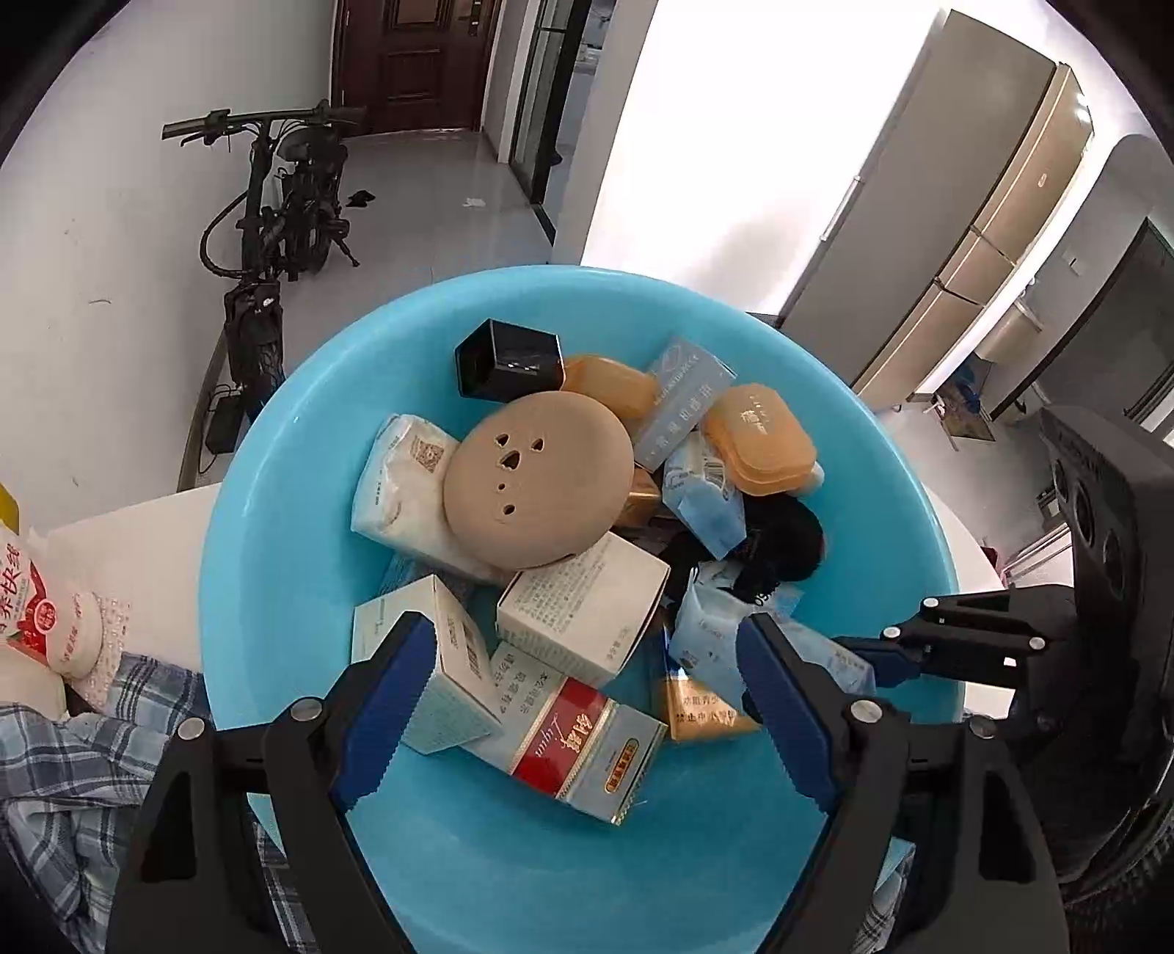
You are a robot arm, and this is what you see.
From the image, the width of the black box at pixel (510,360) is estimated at 2.0 inches.
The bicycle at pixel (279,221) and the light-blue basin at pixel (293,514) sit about 48.9 inches from each other.
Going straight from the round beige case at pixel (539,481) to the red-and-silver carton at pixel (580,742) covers 4.6 inches.
